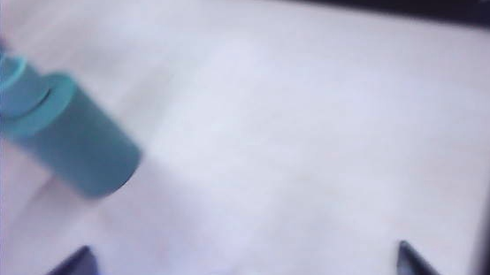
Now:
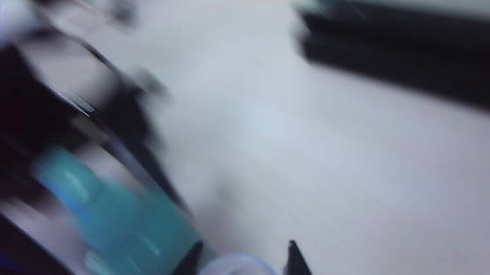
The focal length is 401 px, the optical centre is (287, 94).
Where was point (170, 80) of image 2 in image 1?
[74, 15]
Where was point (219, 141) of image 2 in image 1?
[123, 58]
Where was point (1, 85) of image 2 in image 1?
out of view
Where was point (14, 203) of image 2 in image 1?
out of view
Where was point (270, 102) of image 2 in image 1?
[169, 23]
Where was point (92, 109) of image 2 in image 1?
moved
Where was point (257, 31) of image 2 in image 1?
out of view
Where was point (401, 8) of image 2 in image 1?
out of view
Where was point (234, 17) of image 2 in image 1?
out of view
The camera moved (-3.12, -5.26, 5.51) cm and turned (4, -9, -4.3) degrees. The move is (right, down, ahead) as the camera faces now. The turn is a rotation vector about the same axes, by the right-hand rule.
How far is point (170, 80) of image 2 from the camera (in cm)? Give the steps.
In image 1: (74, 15)
Lens distortion: small
Corrected for the turn = (74, 15) rotated by (-4, 9, 4.3) degrees = (156, 36)
Shift in y = 36 − 80 = -44 px
Pixels from centre = 36 − 94 = -58 px
Depth = (focal length × move down − pixels from centre × move ahead) ÷ shift = (401 × (-5.26) − (-58) × 5.51) ÷ (-44) = (-2109.26 − (-319.58)) ÷ (-44) = -1789.68 ÷ (-44) = 40.7 cm
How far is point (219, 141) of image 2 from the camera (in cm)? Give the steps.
In image 1: (123, 58)
Lens distortion: small
Corrected for the turn = (123, 58) rotated by (-4, 9, 4.3) degrees = (195, 78)
Shift in y = 78 − 141 = -63 px
Pixels from centre = 78 − 94 = -16 px
Depth = (focal length × move down − pixels from centre × move ahead) ÷ shift = (401 × (-5.26) − (-16) × 5.51) ÷ (-63) = (-2109.26 − (-88.16)) ÷ (-63) = -2021.1 ÷ (-63) = 32.1 cm
